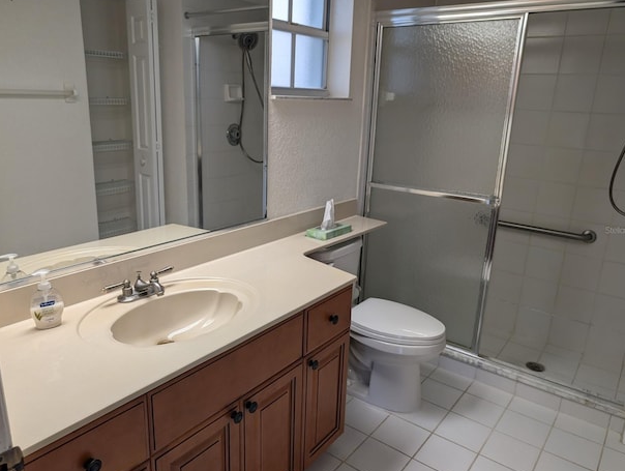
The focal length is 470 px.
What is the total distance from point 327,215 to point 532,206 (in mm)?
1366

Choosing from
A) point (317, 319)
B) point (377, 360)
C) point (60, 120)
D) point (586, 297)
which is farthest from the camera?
point (586, 297)

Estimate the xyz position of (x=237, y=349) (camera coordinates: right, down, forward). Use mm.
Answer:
(-200, 304, 1272)

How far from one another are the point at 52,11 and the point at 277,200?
112 cm

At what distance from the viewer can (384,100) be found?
8.54 feet

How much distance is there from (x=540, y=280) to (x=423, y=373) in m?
0.93

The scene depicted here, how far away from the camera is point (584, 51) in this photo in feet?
8.23

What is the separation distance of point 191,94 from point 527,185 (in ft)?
6.67

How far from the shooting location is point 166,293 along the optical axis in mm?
1515

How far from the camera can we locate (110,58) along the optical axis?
1.38 m

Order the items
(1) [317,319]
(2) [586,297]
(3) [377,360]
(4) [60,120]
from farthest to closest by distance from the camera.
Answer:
(2) [586,297] → (3) [377,360] → (1) [317,319] → (4) [60,120]

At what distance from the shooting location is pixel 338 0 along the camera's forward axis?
2.31m

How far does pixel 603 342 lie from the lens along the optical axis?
2.71 metres

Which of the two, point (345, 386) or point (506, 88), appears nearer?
point (345, 386)

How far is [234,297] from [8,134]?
76cm

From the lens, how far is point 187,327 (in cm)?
154

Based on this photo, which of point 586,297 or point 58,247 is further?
point 586,297

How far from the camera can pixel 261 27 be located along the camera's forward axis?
6.19 feet

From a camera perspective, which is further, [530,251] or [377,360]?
[530,251]

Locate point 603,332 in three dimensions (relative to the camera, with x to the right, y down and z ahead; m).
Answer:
(1.66, 0.55, 2.71)

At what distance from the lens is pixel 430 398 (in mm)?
2380

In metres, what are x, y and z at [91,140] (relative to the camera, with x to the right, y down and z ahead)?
(-0.64, -0.28, 1.38)

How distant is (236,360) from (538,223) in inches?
86.1
